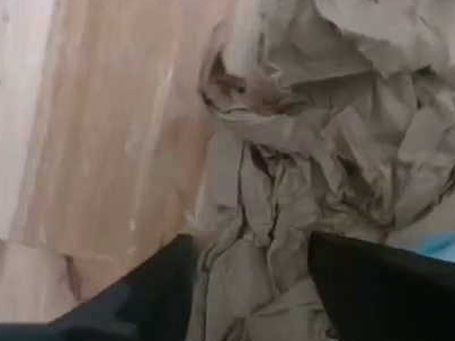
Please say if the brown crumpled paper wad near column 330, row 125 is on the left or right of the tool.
From what I can see, right.
